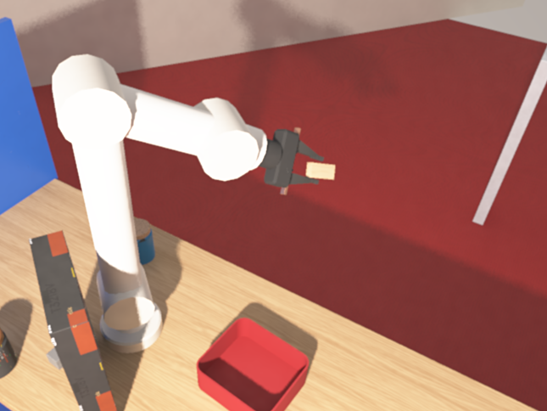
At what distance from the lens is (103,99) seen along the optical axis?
27.90 inches

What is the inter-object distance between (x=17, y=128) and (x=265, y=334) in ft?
2.70

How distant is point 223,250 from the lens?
8.064 ft

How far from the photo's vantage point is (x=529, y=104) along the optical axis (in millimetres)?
2233

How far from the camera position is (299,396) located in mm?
1022

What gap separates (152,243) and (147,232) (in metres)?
0.04

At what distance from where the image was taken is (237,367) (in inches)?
41.73

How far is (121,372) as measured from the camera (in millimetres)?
1041

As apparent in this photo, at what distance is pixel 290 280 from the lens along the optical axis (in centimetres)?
234.1

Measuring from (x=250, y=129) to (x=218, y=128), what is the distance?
80 mm

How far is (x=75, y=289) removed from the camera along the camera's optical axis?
0.80 metres

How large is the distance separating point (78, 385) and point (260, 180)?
2098mm

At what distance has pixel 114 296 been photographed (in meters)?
0.98

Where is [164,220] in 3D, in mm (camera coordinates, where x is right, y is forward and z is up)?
(-545, 2595, -75)

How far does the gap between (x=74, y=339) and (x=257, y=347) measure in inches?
17.18

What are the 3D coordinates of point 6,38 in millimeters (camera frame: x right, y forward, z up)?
(-617, 1204, 384)

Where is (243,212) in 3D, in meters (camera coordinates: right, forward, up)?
(-0.154, 2.668, -0.038)
